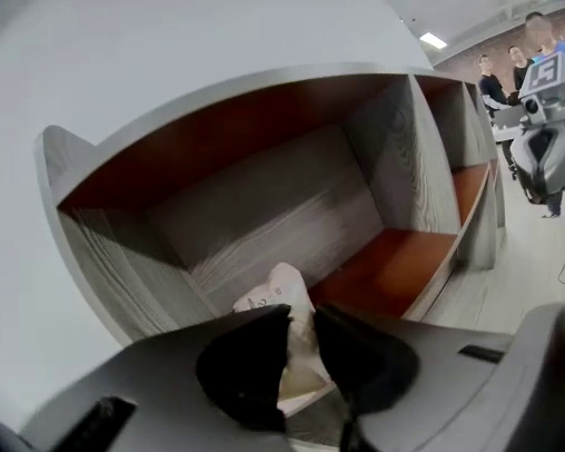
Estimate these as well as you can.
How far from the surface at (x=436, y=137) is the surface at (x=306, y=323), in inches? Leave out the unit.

8.8

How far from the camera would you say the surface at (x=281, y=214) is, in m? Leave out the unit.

0.216

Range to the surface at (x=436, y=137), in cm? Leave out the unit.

12.7

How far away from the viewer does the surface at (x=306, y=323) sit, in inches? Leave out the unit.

4.0

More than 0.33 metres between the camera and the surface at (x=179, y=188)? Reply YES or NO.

NO.

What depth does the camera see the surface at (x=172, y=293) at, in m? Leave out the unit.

0.137

